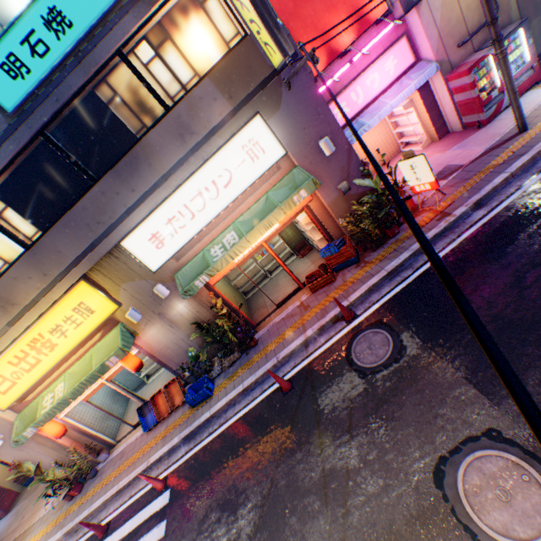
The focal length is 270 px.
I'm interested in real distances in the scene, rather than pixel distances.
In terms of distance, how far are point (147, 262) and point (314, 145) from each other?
6.12 metres

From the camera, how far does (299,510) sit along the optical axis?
5.09 meters

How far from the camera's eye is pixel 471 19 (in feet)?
29.9

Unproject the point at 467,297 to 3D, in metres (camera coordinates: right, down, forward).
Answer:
(4.28, 0.58, 5.87)

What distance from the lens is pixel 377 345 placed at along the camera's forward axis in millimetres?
6500

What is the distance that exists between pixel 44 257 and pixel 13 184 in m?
2.10

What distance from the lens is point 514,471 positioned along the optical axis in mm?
3703

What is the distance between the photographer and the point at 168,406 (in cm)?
1002

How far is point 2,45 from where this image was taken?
5.84m

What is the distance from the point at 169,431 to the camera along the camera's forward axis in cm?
917

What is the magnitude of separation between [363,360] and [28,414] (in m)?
11.2

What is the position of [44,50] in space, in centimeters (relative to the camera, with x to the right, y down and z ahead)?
(-501, -488, 600)

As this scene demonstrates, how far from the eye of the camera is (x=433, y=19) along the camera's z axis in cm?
889

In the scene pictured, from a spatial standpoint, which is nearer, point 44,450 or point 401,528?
point 401,528

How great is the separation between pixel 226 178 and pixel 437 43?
8.68 meters

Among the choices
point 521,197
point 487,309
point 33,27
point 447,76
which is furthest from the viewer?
point 447,76

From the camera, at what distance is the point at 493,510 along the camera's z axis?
3.59 m

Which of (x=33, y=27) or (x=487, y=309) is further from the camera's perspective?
(x=33, y=27)

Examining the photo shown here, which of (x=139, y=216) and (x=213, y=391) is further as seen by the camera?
(x=213, y=391)

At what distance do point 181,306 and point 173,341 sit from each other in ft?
4.80

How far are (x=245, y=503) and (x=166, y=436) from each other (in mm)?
4424

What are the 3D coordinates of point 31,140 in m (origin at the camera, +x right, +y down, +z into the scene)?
(-5.91, -3.21, 6.69)

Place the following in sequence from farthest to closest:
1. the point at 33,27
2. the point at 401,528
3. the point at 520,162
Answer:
the point at 520,162 → the point at 33,27 → the point at 401,528
